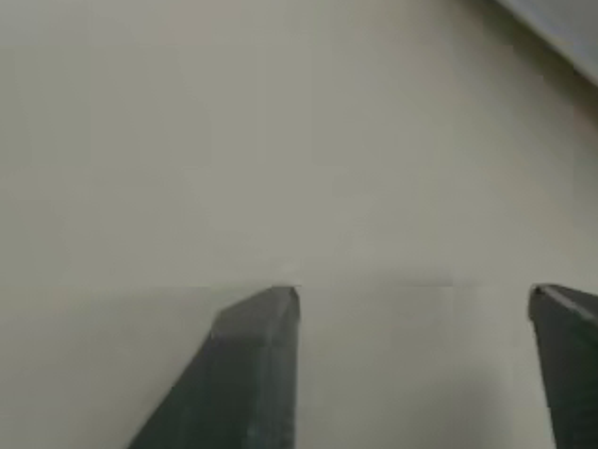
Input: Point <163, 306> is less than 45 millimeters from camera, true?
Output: no
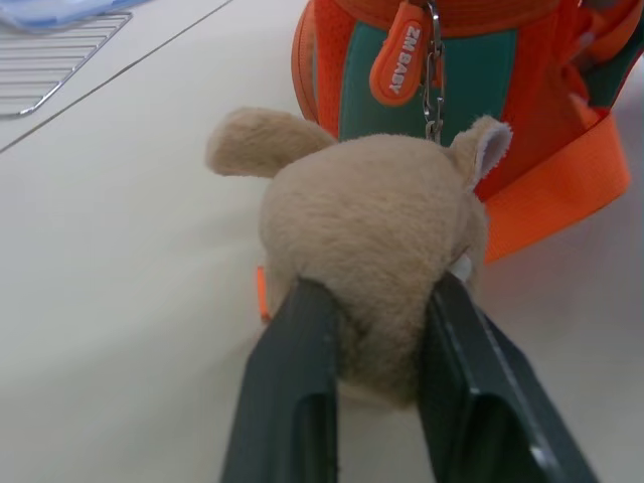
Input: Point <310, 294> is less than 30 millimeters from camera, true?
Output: no
